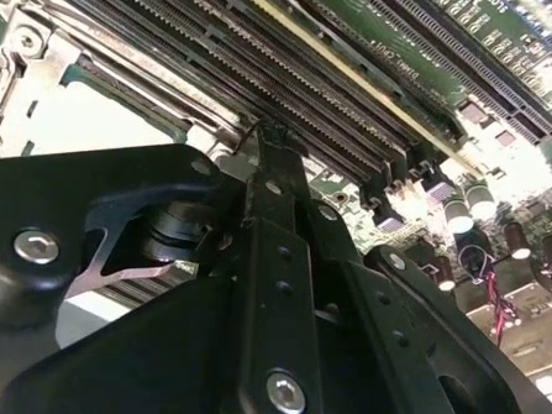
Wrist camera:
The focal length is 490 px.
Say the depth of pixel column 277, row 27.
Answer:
Maybe 13.1 centimeters.
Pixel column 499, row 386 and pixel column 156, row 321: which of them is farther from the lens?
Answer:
Pixel column 499, row 386 lies farther out.
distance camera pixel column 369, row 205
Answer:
I'd say 16.0 centimeters.
